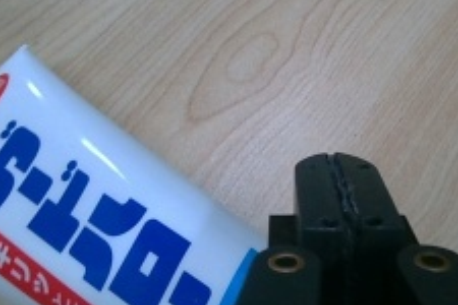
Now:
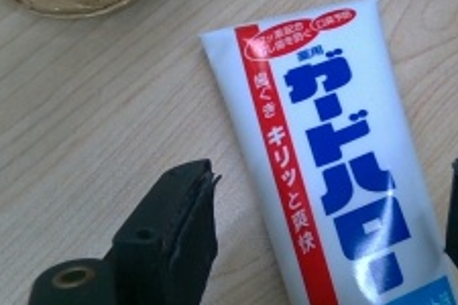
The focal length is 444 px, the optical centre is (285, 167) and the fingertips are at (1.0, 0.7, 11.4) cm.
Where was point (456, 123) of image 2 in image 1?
[269, 178]
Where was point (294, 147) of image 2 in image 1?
[25, 252]
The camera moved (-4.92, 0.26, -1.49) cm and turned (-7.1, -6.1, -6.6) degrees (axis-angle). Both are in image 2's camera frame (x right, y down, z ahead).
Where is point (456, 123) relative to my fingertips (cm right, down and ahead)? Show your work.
In image 1: (269, 178)
Lens distortion: small
Corrected for the turn = (269, 178) rotated by (7.1, 6.1, 6.6) degrees = (318, 124)
Parallax in x = 318 - 456 = -138 px
Pixels from centre = 318 - 285 = 33 px
Depth = (focal length · move right - pixels from centre · move ahead) / parallax = (444 · (-4.92) - 33 · (-1.49)) / (-138) = (-2184.48 - (-49.17)) / (-138) = -2135.31 / (-138) = 15.5 cm
Right of the camera = (x - centre x) · depth / focal length = (456 - 285) · 15.5 / 444 = 6.0 cm
Down from the camera = (y - centre y) · depth / focal length = (123 - 167) · 15.5 / 444 = -1.5 cm
From the fingertips = (right, down, depth) - fingertips = (6.0, -1.5, 15.5) - (1.0, 0.7, 11.4) = (5.0, -2.2, 4.1) cm
Between the fingers? no
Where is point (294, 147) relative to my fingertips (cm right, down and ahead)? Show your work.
In image 1: (25, 252)
Lens distortion: small
Corrected for the turn = (25, 252) rotated by (7.1, 6.1, 6.6) degrees = (83, 167)
Parallax in x = 83 - 294 = -211 px
Pixels from centre = 83 - 285 = -202 px
Depth = (focal length · move right - pixels from centre · move ahead) / parallax = (444 · (-4.92) - (-202) · (-1.49)) / (-211) = (-2184.48 - 300.98) / (-211) = -2485.46 / (-211) = 11.8 cm
Right of the camera = (x - centre x) · depth / focal length = (294 - 285) · 11.8 / 444 = 0.2 cm
Down from the camera = (y - centre y) · depth / focal length = (147 - 167) · 11.8 / 444 = -0.5 cm
From the fingertips = (right, down, depth) - fingertips = (0.2, -0.5, 11.8) - (1.0, 0.7, 11.4) = (-0.8, -1.2, 0.4) cm
Between the fingers? maybe
